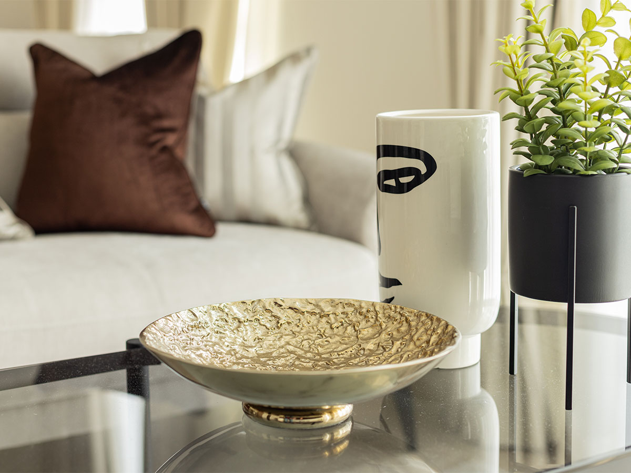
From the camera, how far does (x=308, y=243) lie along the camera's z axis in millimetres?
1560

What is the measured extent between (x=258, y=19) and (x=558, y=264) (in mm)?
2929

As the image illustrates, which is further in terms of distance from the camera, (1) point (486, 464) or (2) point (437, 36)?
(2) point (437, 36)

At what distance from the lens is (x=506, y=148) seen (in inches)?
78.9

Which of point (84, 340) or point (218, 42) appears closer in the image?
point (84, 340)

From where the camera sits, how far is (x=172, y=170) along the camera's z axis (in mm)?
1596

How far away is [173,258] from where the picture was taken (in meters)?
1.40

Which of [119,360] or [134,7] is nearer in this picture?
[119,360]

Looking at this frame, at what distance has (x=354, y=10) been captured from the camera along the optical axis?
108 inches

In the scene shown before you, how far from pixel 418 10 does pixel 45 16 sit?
1.88 meters

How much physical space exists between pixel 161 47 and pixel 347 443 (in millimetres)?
1424

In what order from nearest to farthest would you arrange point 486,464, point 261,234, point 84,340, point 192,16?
1. point 486,464
2. point 84,340
3. point 261,234
4. point 192,16

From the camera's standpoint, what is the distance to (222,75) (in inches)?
134

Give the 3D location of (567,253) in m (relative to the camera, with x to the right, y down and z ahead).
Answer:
(0.26, 0.02, 0.69)

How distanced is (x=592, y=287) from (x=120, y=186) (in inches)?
45.4

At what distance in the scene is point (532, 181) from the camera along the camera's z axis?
70 centimetres

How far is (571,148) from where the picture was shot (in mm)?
703

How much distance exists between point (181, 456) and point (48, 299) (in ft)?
2.42

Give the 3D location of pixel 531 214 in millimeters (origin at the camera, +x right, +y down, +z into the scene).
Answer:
(227, -23, 708)

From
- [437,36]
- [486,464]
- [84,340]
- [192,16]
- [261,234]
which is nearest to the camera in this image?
[486,464]

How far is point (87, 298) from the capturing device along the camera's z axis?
4.12 ft

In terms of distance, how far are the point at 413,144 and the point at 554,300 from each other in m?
0.23

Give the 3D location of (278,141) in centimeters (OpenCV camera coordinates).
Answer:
(-10, -25, 180)
